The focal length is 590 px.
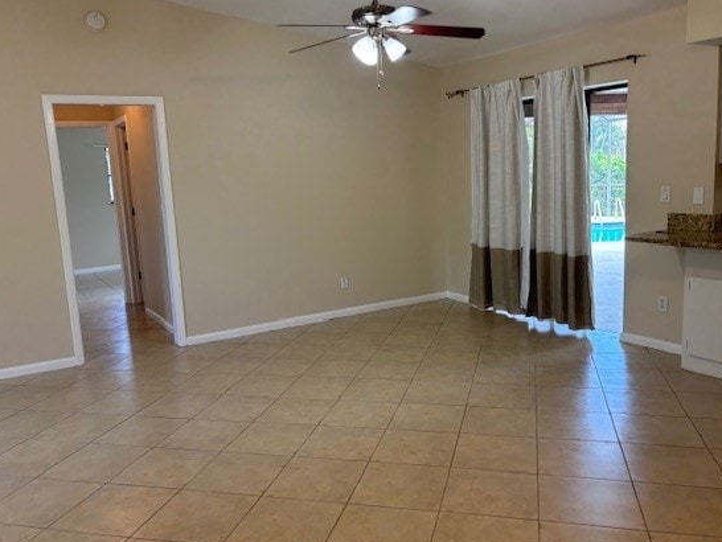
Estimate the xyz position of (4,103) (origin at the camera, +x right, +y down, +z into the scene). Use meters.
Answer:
(-2.52, -1.18, 4.13)

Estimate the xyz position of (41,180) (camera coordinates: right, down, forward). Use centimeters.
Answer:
(-235, -67, 432)

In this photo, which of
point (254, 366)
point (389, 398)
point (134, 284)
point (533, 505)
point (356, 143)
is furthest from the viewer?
point (134, 284)

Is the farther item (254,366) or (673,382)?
(254,366)

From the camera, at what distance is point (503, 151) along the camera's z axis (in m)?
5.34

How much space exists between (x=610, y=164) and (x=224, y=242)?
3649mm

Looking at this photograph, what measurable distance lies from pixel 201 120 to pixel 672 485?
4.13 meters

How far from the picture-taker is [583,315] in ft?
15.8

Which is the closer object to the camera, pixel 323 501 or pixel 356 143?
pixel 323 501

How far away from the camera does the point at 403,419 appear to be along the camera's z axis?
3.40 meters

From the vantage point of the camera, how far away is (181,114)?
4775mm

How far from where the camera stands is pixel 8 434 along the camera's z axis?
3.42 m

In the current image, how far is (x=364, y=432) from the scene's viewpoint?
3255mm

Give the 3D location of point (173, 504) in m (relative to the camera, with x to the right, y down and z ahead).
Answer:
(-0.83, 1.03, 2.61)

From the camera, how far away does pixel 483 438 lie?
3.13 meters

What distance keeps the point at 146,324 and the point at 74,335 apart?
1305mm

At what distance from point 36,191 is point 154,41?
146 centimetres

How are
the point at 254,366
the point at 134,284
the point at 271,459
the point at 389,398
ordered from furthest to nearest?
1. the point at 134,284
2. the point at 254,366
3. the point at 389,398
4. the point at 271,459

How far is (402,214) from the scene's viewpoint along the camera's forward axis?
19.8ft

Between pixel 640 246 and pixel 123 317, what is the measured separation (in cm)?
498

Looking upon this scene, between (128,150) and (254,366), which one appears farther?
(128,150)

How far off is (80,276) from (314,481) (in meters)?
7.49

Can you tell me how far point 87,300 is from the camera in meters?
7.17
